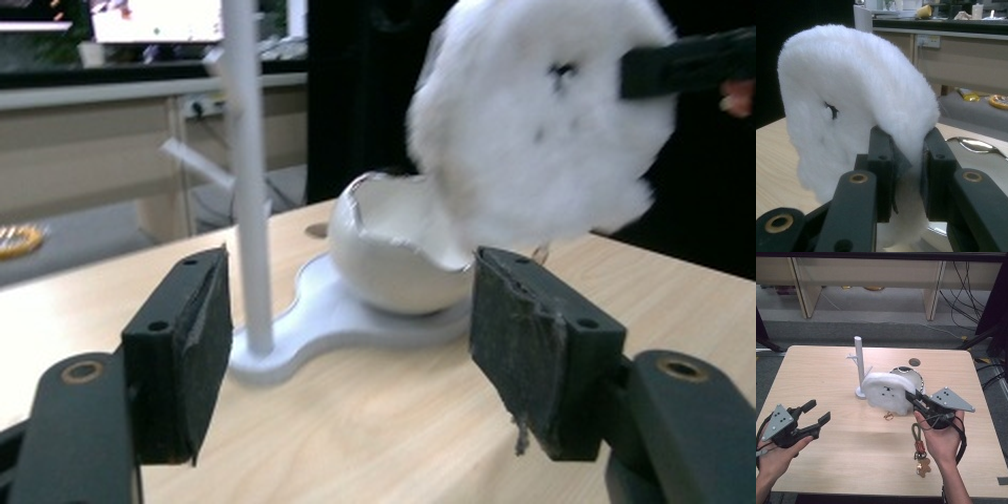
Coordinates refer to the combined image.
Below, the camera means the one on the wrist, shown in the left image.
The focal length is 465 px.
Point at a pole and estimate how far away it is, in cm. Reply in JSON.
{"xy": [244, 152], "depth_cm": 27.3}
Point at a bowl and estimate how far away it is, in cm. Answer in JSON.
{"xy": [390, 259], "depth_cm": 33.5}
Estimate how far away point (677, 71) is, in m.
0.219
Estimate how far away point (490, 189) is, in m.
0.206
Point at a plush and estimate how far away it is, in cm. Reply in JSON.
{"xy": [539, 120], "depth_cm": 20.2}
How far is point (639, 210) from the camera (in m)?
0.234
